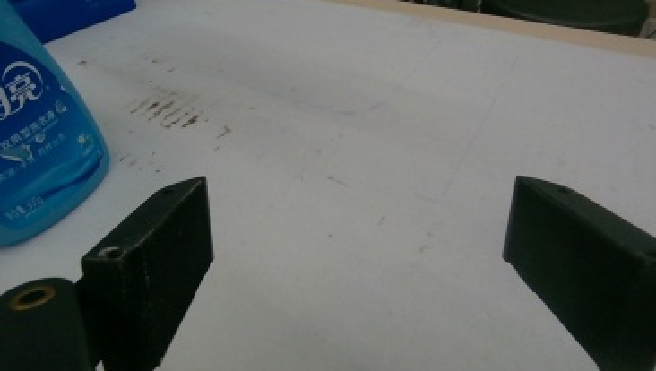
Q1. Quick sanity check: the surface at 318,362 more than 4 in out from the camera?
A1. Yes.

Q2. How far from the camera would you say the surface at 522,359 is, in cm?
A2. 15.8 cm.

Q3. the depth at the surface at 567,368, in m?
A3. 0.155 m.

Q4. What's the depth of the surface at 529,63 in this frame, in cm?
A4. 33.2 cm.

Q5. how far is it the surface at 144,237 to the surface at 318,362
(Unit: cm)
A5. 11.5 cm.

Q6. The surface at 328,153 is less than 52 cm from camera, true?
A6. Yes.

